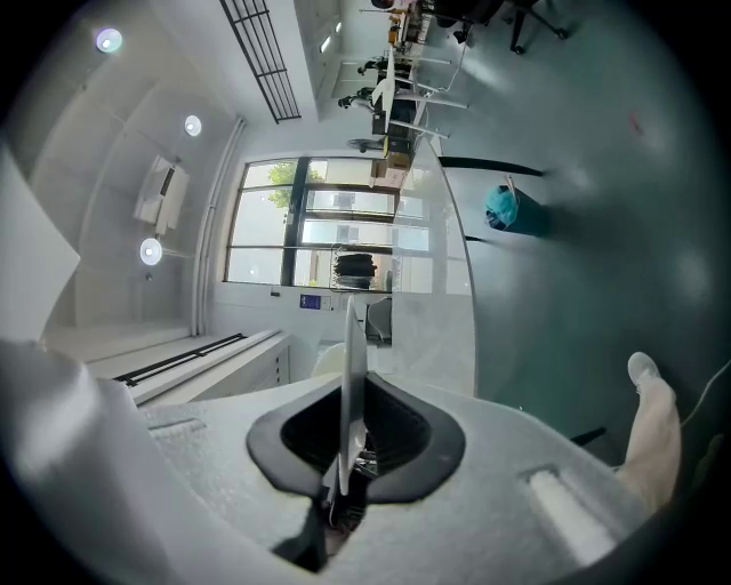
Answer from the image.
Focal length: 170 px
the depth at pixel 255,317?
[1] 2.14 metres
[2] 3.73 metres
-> 2
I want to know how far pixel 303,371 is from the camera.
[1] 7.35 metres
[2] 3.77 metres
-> 2
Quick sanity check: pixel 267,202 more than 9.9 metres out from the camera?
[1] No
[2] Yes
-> 1
